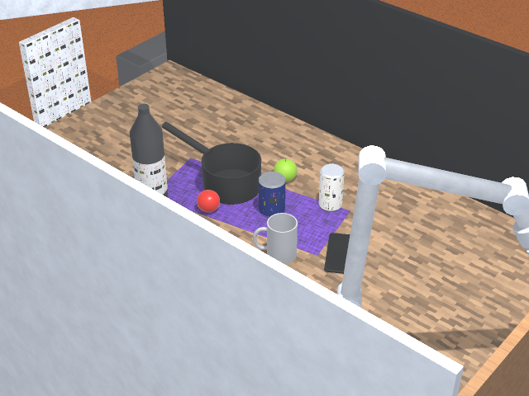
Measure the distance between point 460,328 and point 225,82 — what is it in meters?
1.271

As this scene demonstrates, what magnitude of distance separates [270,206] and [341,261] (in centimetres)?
26.3

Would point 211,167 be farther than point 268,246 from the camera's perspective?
Yes

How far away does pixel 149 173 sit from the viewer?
2.449 metres

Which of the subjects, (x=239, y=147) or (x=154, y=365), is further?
(x=239, y=147)

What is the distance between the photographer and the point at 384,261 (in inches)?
92.76

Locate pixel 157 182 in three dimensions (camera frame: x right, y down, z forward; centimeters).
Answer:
(-29.4, -4.2, 247.7)

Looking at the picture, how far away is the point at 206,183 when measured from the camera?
254.3 centimetres

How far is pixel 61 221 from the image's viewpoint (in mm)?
1918

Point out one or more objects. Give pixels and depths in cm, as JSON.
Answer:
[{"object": "can", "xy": [331, 187], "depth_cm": 246.0}, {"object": "pot", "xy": [226, 166], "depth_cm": 265.6}]

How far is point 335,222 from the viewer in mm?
2479

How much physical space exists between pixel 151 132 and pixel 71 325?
1.821ft

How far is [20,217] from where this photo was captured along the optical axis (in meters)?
2.047

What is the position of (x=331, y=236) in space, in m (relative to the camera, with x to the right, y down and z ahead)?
(0.181, 0.103, 2.421)

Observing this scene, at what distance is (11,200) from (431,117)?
3.823ft

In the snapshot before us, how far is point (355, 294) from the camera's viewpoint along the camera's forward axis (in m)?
2.038

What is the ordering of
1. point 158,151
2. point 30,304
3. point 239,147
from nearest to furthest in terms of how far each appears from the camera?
point 30,304
point 158,151
point 239,147

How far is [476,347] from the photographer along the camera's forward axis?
6.955 feet
